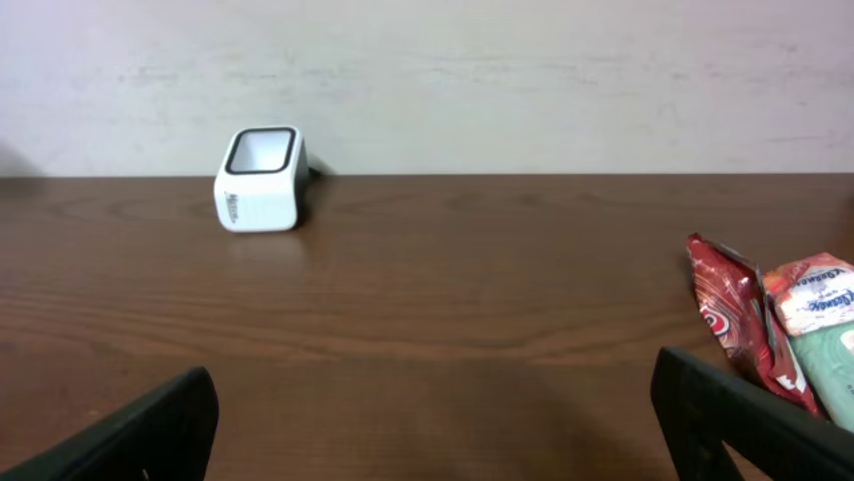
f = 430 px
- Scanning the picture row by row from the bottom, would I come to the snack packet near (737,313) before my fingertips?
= no
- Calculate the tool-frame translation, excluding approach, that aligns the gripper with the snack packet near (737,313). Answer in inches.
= 9.5 right, 4.6 down
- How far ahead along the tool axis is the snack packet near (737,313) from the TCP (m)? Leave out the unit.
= 0.206
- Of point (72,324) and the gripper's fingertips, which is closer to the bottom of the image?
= the gripper's fingertips
